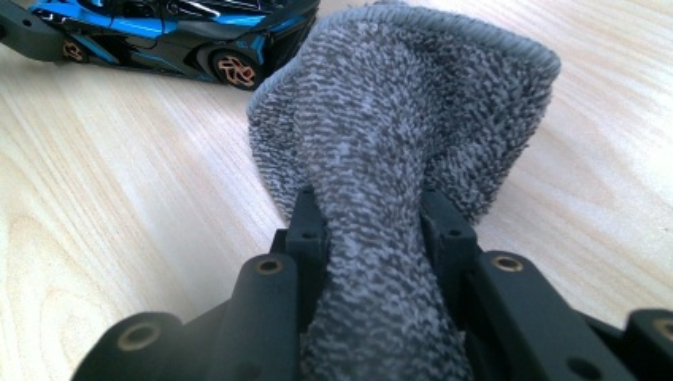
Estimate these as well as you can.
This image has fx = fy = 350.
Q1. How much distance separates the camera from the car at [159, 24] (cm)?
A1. about 14.3 centimetres

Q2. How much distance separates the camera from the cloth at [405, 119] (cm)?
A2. about 8.5 centimetres

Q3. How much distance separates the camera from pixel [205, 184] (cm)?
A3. about 13.6 centimetres

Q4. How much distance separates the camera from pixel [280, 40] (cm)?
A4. about 14.2 centimetres

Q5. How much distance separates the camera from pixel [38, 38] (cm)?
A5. about 15.0 centimetres

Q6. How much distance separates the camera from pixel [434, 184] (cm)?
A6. about 9.8 centimetres

